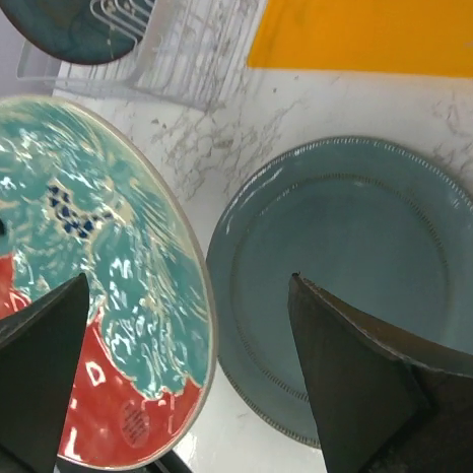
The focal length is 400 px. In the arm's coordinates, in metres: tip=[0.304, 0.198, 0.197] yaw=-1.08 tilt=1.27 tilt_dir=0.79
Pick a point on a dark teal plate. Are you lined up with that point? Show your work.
Dark teal plate: pixel (54, 16)
Going straight down, the gripper lands at: (371, 312)
Offset right in the picture: about -0.254 m
Offset up in the picture: about 0.334 m
Picture right, in the arm's axes = (cos(yaw), sin(yaw)) = (cos(-1.08), sin(-1.08)) = (0.471, -0.882)
Picture up, in the arm's axes = (-sin(yaw), cos(yaw)) = (0.882, 0.471)
Move = offset right * picture right + offset up * picture up = -0.254 * (0.471, -0.882) + 0.334 * (0.882, 0.471) = (0.175, 0.381) m
New position = tip + move = (0.304, 0.198) + (0.175, 0.381) = (0.479, 0.579) m
Length of the move = sqrt(0.175^2 + 0.381^2) = 0.419 m
Lined up (within 0.02 m)? 0.419 >= 0.02, so no
